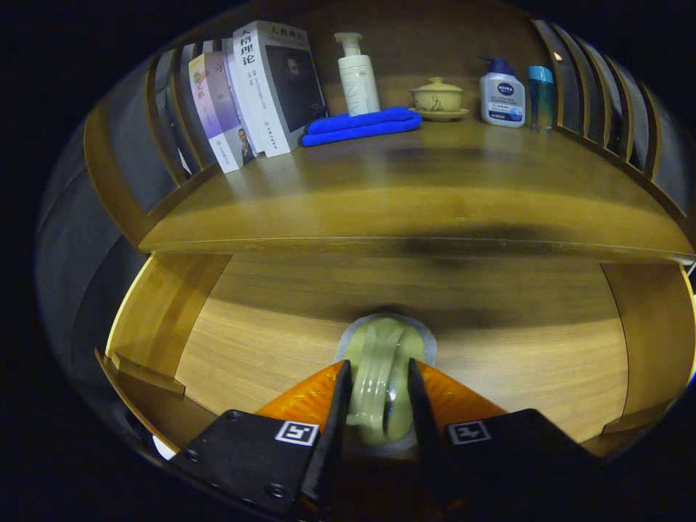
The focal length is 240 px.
Question: How much distance separates the camera from the pale green packet at pixel (383, 362), in inches? Roughly is fine.
Answer: 5

Question: In this picture, how far from the camera is the folded blue cloth at pixel (359, 125), in inches? Roughly is fine.
Answer: 9

Question: Point (215, 291) and point (483, 351): which one is nearer to the camera?
Answer: point (483, 351)

Question: In terms of distance to the camera, which is greater: the desk at pixel (421, 196) or the lidded cup at pixel (437, 98)?
Answer: lidded cup

